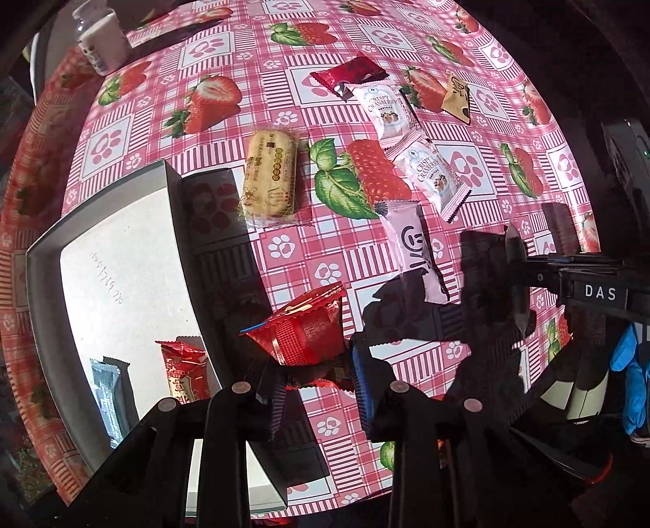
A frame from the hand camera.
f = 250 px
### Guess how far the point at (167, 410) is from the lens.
6.1 centimeters from the camera.

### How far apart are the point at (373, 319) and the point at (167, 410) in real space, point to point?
They're about 16.0 centimeters apart.

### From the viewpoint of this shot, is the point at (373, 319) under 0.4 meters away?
yes

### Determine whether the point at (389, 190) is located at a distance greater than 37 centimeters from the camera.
no

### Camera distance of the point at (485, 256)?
Its depth is about 21.1 centimeters.

